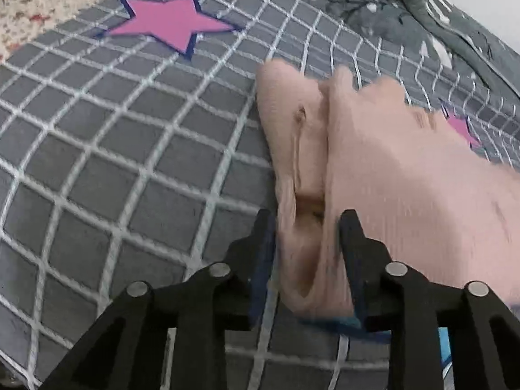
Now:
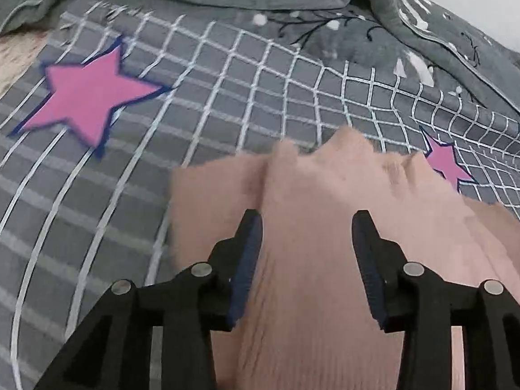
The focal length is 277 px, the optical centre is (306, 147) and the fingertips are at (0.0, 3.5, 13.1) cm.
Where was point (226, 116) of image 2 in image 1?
[288, 55]
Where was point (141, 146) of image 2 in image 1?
[223, 59]
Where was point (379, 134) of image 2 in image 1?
[406, 94]
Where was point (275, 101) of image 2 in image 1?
[324, 56]
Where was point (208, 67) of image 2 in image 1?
[270, 23]
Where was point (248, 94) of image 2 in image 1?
[303, 47]
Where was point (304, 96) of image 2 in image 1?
[346, 58]
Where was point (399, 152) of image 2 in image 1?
[423, 108]
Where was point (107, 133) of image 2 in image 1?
[192, 46]
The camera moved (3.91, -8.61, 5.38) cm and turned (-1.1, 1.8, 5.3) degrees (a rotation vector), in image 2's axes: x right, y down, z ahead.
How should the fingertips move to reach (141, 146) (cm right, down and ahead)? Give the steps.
Match in image 1: (223, 59)
Lens distortion: too large to triangulate
Estimated depth ≈ 20.4 cm
Right of the camera ≈ -14.0 cm
Down from the camera ≈ -0.2 cm
From the fingertips = (right, down, depth) - fingertips = (-14.0, -0.2, 20.4) - (0.0, 3.5, 13.1) = (-14.0, -3.7, 7.3) cm
Between the fingers? no
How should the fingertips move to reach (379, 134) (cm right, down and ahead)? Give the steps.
Match in image 1: (406, 94)
Lens distortion: too large to triangulate
Estimated depth ≈ 35.2 cm
Right of the camera ≈ 9.5 cm
Down from the camera ≈ -1.7 cm
From the fingertips = (right, down, depth) - fingertips = (9.5, -1.7, 35.2) - (0.0, 3.5, 13.1) = (9.5, -5.2, 22.1) cm
Between the fingers? no
